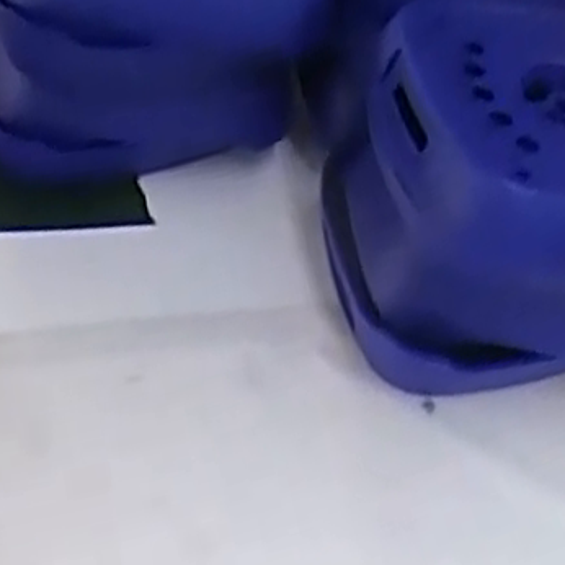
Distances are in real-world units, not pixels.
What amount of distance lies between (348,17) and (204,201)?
0.133 meters

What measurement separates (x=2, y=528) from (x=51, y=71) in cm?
24.8

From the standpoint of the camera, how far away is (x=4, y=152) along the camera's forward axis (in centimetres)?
63.2

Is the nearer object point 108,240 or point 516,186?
point 516,186

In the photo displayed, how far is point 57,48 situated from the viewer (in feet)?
1.875

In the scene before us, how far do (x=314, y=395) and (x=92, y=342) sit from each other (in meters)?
0.118

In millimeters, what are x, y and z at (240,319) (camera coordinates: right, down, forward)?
(-22, 20, 583)

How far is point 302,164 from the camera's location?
657 millimetres

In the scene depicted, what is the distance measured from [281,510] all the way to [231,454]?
0.122ft

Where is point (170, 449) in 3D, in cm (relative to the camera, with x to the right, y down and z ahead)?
(-5.3, 8.0, 51.5)

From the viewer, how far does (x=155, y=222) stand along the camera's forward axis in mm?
634

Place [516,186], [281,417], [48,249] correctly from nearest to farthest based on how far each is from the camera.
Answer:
1. [516,186]
2. [281,417]
3. [48,249]

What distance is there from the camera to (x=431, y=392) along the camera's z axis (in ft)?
1.862

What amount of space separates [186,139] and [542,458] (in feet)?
0.876

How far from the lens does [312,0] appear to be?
23.47 inches

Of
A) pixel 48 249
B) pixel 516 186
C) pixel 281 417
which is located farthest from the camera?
pixel 48 249

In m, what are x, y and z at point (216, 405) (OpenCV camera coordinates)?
(-0.033, 0.061, 0.539)

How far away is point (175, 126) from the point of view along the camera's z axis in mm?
621

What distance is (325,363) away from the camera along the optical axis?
0.570 m

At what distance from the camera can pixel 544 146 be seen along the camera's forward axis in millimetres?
507

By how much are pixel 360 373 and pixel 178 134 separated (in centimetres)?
17.4

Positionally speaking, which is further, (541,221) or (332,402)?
(332,402)

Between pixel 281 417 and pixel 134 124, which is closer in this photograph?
pixel 281 417
